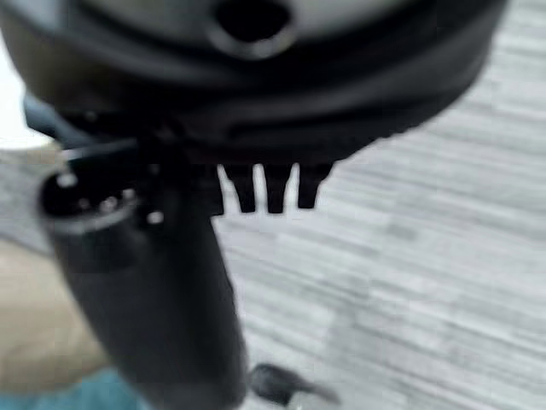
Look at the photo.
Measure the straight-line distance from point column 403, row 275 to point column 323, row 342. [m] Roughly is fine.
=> Roughly 0.24 m.
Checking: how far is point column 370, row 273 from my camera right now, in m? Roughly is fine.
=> 0.61 m, roughly.
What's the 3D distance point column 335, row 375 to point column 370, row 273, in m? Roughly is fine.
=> 0.24 m
